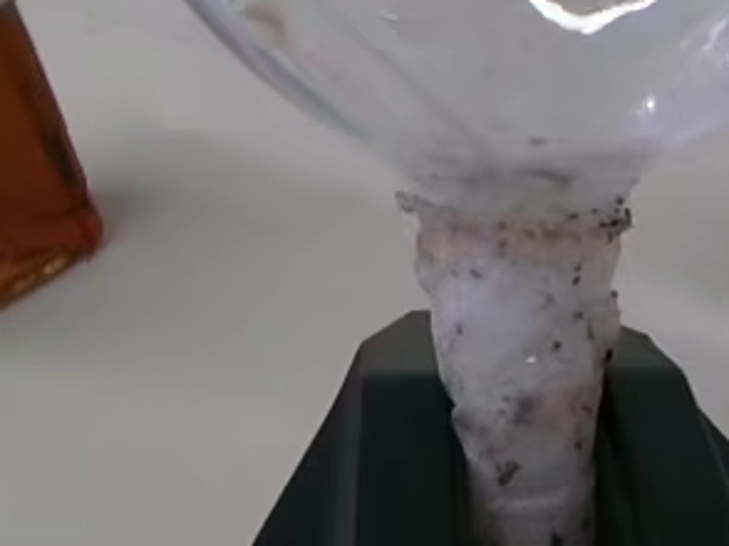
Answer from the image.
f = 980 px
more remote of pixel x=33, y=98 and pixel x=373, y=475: Pixel x=33, y=98
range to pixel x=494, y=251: 6.6 cm
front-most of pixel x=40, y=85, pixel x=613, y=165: Pixel x=613, y=165
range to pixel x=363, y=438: 6.9 cm
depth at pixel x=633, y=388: 7.4 cm
